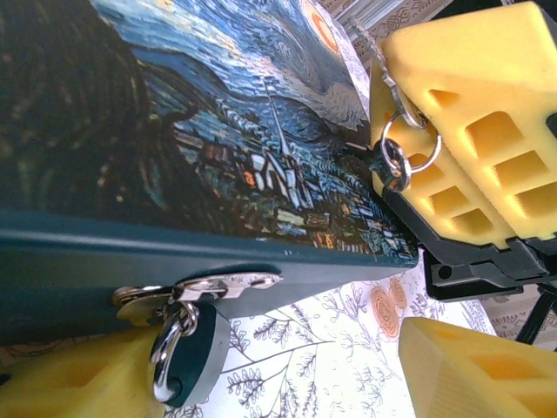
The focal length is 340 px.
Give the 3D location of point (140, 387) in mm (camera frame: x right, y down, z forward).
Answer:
(-30, 38, 72)

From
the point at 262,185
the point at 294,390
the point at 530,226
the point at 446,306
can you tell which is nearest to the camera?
the point at 262,185

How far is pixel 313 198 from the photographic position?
0.243 ft

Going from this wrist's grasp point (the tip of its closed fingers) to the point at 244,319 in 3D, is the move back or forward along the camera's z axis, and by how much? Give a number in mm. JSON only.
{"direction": "forward", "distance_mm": 52}

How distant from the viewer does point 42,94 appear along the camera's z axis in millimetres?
38

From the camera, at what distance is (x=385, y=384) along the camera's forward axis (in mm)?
210

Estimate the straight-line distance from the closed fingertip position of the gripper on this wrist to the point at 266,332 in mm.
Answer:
63

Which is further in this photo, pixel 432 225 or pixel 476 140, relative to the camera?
pixel 432 225

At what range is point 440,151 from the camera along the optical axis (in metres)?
0.084

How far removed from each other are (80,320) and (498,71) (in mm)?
104

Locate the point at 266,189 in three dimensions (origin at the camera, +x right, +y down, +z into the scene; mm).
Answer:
(-3, -4, 62)

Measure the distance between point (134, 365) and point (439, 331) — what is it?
69 millimetres

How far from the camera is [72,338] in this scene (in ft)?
0.303

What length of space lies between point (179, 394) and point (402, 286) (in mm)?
255

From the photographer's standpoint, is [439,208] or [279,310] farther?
[279,310]

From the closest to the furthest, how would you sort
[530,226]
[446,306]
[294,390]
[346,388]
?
[530,226] < [294,390] < [346,388] < [446,306]

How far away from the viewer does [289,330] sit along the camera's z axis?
0.539 feet

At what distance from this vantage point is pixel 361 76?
0.561 m

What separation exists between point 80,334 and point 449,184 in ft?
0.347

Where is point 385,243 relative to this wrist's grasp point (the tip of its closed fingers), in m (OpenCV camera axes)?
(0.028, -0.025, 0.002)

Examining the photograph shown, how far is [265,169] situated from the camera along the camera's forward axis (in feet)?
0.211

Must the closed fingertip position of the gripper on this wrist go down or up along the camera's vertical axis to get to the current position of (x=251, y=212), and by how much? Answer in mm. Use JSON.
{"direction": "up", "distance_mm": 34}

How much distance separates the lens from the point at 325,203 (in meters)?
0.077

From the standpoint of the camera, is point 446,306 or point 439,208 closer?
point 439,208

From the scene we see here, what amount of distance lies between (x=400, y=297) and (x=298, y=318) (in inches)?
5.83

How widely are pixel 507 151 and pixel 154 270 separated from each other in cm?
7.8

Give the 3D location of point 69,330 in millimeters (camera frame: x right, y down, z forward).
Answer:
(-52, 30, 82)
